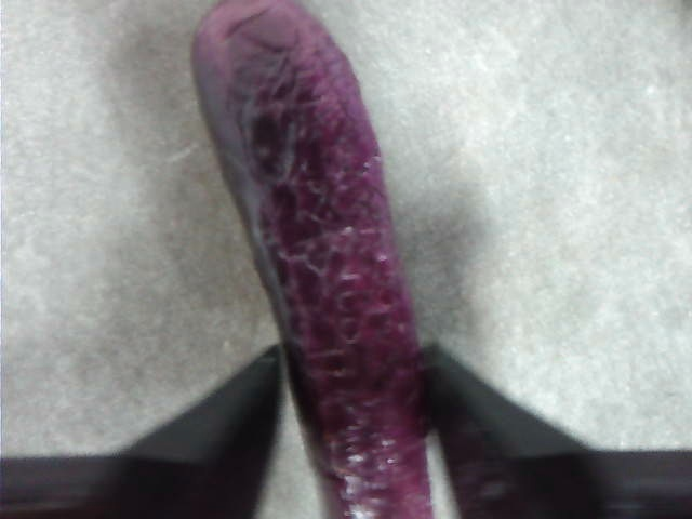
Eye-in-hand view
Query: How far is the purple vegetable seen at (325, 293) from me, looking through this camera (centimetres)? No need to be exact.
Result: Approximately 11 centimetres.
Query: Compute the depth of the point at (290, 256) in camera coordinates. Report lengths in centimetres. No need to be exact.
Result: Approximately 11 centimetres.
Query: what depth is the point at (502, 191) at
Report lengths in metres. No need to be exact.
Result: Approximately 0.16 metres.
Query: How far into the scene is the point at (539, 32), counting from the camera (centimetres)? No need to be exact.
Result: Approximately 17 centimetres.
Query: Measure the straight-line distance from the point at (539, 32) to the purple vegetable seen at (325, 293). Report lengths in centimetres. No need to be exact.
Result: Approximately 13 centimetres.
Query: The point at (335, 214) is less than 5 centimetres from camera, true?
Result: No.
